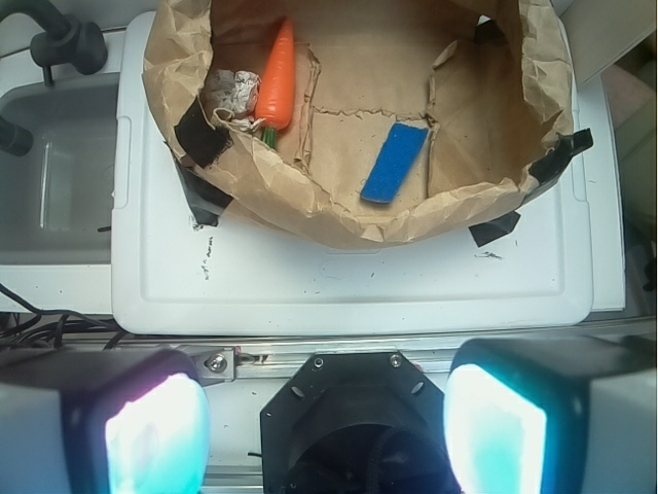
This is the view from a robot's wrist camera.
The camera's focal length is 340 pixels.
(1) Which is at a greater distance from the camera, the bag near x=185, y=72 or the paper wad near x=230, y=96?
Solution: The paper wad, I'd say.
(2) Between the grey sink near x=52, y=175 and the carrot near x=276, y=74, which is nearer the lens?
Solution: The carrot is nearer the lens.
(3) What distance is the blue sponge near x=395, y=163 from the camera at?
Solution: The depth is 27.4 centimetres.
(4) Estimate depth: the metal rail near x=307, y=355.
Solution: Looks like 28.0 centimetres.
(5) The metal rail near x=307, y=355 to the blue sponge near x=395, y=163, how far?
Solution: Estimated: 17.3 centimetres.
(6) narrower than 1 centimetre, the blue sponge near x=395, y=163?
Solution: No
